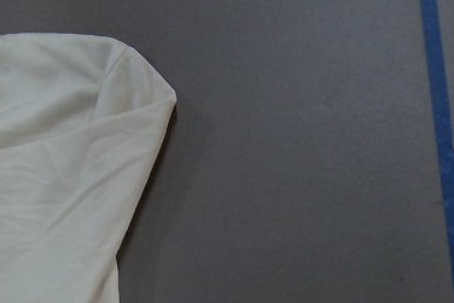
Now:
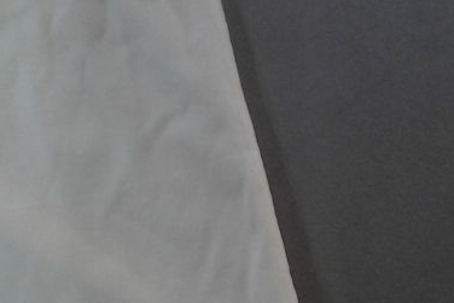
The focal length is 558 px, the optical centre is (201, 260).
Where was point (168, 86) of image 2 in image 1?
out of view
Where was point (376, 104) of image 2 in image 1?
out of view
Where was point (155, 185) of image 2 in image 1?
out of view
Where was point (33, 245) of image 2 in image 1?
out of view
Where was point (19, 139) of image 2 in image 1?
out of view
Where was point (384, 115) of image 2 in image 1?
out of view
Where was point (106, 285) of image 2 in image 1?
out of view
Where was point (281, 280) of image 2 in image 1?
out of view
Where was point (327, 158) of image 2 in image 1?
out of view
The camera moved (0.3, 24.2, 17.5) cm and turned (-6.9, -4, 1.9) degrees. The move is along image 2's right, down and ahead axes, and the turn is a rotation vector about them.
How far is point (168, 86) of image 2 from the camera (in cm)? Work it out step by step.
Same point in image 1: out of view, so can't triangulate
Depth ≈ 18.8 cm
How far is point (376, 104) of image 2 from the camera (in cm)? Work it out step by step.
Same point in image 1: out of view, so can't triangulate
Depth ≈ 17.4 cm
